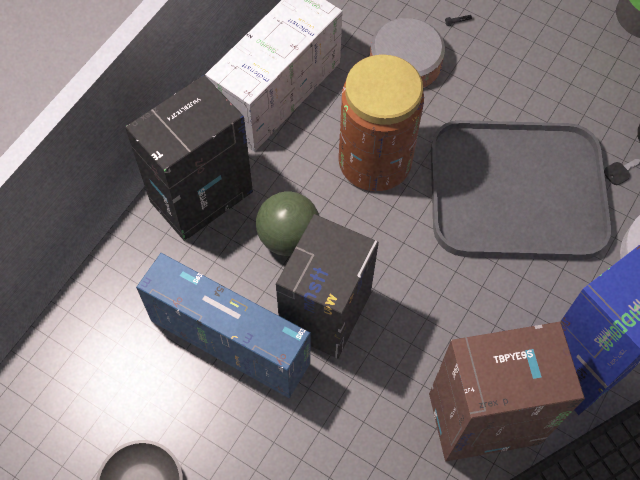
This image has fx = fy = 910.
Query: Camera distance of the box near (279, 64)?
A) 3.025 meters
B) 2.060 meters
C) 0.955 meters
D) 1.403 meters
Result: C
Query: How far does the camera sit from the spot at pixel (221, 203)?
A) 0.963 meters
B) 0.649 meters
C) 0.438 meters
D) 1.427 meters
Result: A
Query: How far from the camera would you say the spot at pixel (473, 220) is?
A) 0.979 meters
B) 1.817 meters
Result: A
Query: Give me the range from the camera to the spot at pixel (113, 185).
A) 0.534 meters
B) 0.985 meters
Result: B
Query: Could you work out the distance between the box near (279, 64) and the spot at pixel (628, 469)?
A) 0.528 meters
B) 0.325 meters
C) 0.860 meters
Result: A
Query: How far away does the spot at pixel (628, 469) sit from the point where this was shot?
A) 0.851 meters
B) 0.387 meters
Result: A
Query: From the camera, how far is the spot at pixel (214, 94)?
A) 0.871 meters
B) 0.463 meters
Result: A
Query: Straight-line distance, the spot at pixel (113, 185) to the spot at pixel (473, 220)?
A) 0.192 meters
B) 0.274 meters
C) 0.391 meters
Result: C
